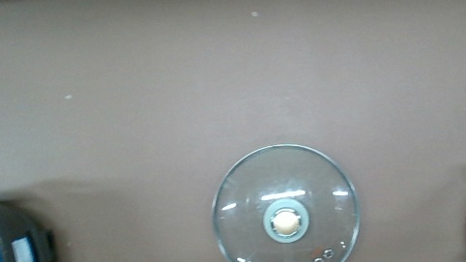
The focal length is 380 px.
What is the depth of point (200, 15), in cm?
60.8
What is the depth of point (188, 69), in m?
0.611
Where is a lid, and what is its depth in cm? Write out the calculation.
Position in the image: (284, 205)
Edge pixels: (214, 217), (359, 217)
Apparent size = 359 - 214 = 145 px
Actual size ≈ 23.7 cm
Distance = focal length · actual size / apparent size = 380 · 23.7 / 145 = 62.1 cm
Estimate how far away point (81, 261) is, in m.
0.627
